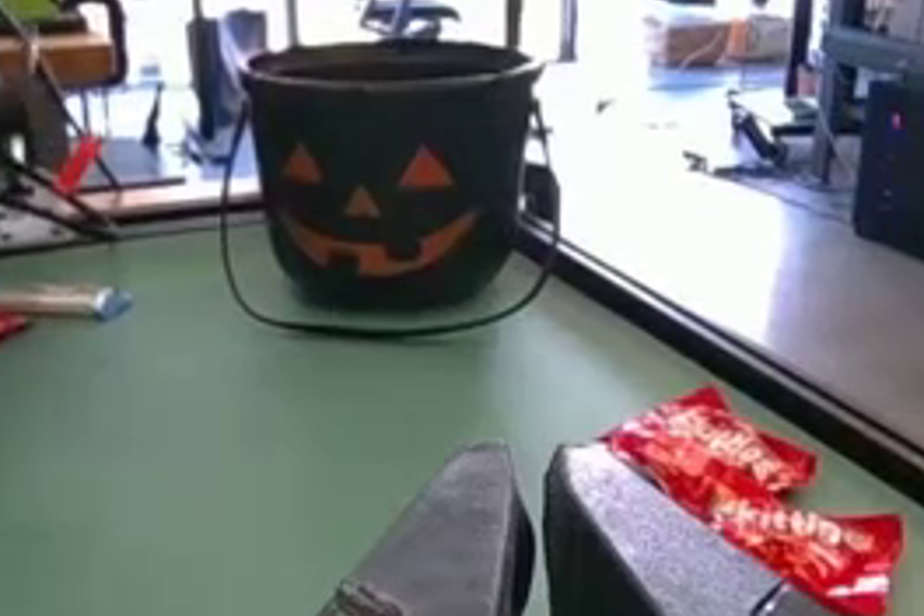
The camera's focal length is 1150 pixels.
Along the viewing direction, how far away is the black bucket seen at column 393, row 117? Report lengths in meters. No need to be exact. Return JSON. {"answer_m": 0.56}
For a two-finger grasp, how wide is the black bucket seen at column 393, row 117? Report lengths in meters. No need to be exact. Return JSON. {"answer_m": 0.14}
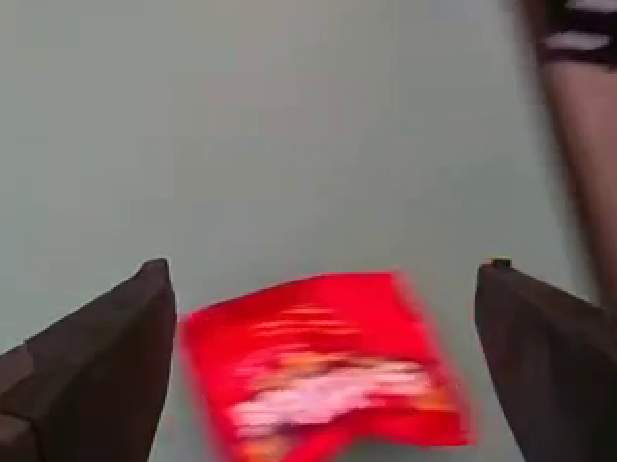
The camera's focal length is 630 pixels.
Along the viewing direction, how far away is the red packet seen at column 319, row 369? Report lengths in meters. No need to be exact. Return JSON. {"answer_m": 0.19}
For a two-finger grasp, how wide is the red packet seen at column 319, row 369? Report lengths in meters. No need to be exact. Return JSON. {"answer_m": 0.08}
